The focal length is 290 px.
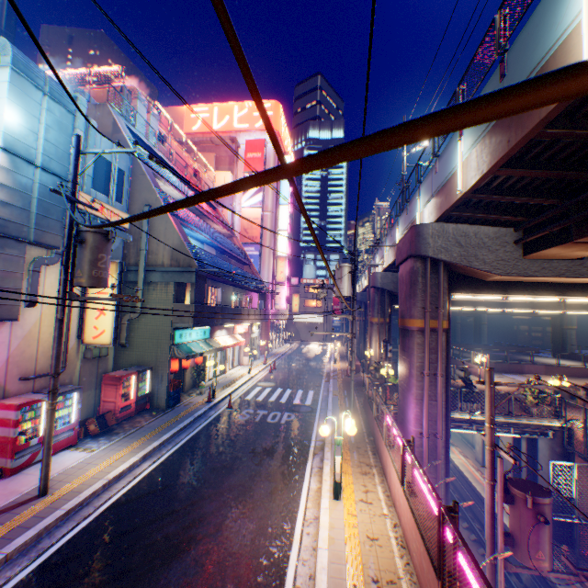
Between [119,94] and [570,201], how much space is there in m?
23.2

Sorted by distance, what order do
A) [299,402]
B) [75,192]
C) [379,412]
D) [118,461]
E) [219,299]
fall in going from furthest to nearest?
1. [219,299]
2. [299,402]
3. [379,412]
4. [118,461]
5. [75,192]

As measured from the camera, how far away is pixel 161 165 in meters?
8.27

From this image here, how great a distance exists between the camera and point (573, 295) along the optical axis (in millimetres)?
12961

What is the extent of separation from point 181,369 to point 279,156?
21193 millimetres

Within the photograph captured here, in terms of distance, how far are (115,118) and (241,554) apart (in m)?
20.8

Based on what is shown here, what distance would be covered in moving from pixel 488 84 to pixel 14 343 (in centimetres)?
1629

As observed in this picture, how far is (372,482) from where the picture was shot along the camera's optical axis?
358 inches

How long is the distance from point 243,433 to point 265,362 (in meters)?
16.6

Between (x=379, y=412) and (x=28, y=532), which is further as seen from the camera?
(x=379, y=412)

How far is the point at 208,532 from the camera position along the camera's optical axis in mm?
7051

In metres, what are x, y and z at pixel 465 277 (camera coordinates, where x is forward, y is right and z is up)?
(13.62, 7.94, 0.79)

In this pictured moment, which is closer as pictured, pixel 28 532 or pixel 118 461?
pixel 28 532

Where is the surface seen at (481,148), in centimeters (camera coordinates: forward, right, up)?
(859, 549, 425)

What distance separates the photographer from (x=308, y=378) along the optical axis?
24.8 metres

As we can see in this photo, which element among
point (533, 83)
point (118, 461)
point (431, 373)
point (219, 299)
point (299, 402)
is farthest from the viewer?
point (219, 299)

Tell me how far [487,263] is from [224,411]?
14.4 m

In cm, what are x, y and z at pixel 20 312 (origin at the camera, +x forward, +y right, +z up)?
(916, -851, -59)

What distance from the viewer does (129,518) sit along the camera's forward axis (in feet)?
24.3

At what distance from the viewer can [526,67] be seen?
6555 mm

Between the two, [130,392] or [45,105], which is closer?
[45,105]

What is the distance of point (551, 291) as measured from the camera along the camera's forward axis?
13.1 meters

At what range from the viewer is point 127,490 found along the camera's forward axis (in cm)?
855
